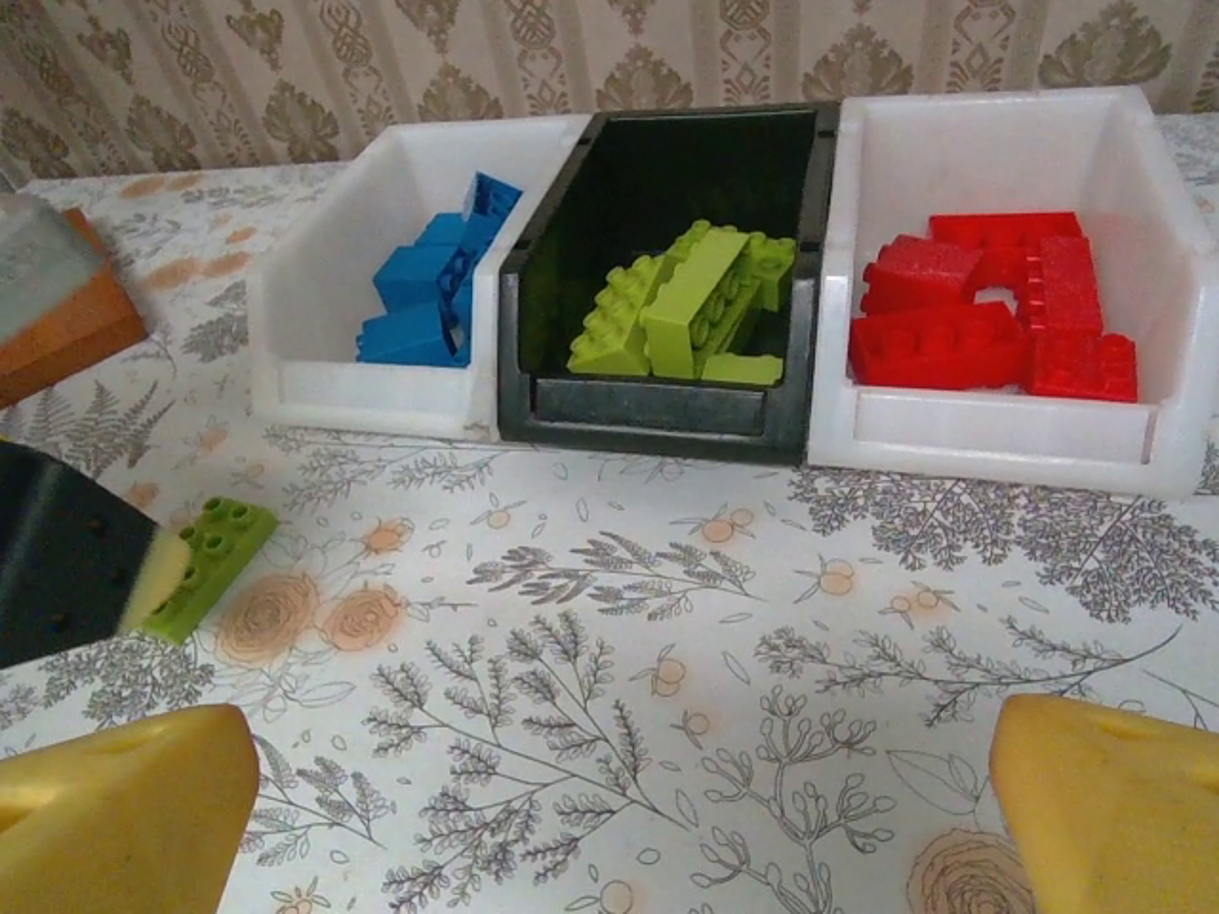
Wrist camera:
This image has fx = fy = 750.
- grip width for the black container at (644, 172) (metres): 0.120
